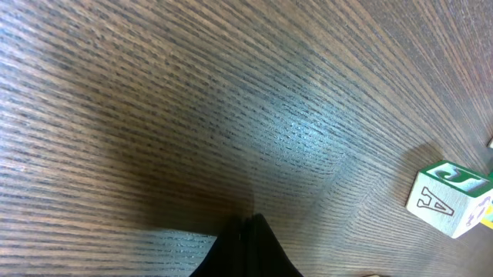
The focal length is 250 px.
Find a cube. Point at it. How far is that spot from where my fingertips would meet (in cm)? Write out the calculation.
Where the fingertips would meet: pixel (245, 227), depth ~ 9.5 cm
Cube: pixel (451, 196), depth ~ 13.9 cm
Forward = object depth - fingertip depth = 13.9 - 9.5 = 4.4 cm
Right of the fingertips ~ 11.5 cm
Down from the fingertips ~ -0.1 cm
Straight-line distance = sqrt(forward**2 + right**2 + down**2) = sqrt(4.4**2 + 11.5**2 + (-0.1)**2) = 12.3 cm
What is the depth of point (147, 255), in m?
0.084
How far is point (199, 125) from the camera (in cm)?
7.4
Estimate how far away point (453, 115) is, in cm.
14.5
